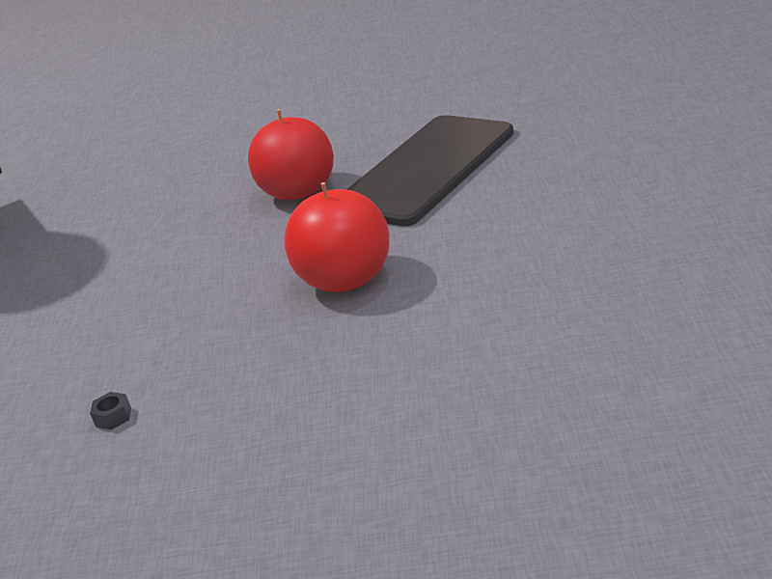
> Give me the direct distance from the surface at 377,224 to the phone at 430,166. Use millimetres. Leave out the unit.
141
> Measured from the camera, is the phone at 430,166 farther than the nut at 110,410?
Yes.
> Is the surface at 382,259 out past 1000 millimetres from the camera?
No.
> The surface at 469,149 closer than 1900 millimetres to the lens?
Yes.
